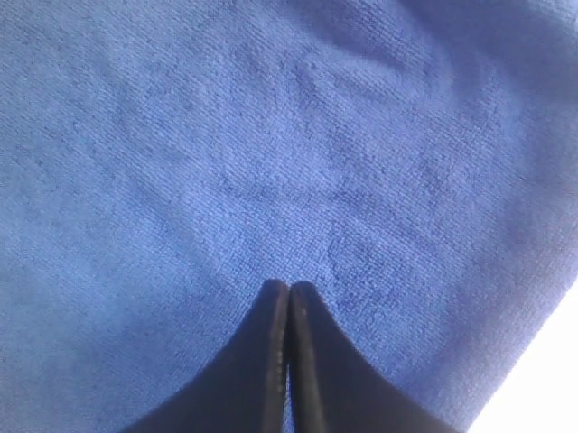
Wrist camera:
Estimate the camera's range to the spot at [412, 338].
Maybe 15.0 cm.
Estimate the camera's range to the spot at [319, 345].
Maybe 8.4 cm.
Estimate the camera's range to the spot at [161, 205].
Maybe 15.1 cm.
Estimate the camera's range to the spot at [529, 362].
Maybe 14.8 cm.
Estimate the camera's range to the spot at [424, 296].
Maybe 14.9 cm.
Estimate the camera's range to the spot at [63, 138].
Maybe 15.1 cm.
